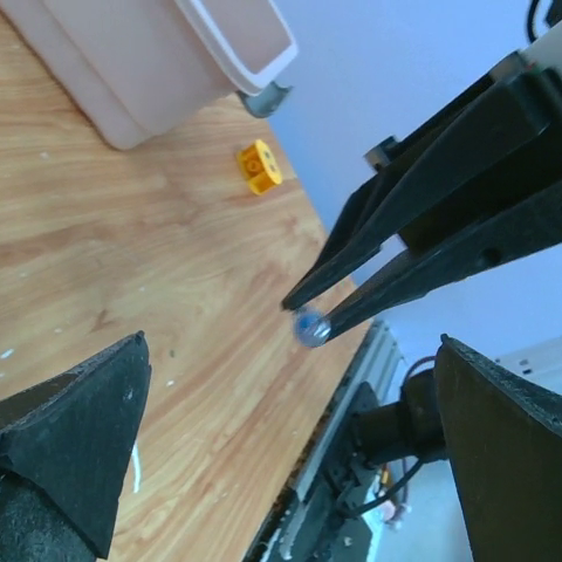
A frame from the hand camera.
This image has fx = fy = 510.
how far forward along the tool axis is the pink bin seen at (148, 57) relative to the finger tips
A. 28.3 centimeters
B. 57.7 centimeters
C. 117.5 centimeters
A
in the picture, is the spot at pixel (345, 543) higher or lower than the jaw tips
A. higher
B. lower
B
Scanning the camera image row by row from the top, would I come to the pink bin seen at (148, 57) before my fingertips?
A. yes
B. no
A
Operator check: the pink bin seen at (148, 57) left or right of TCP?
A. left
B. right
A
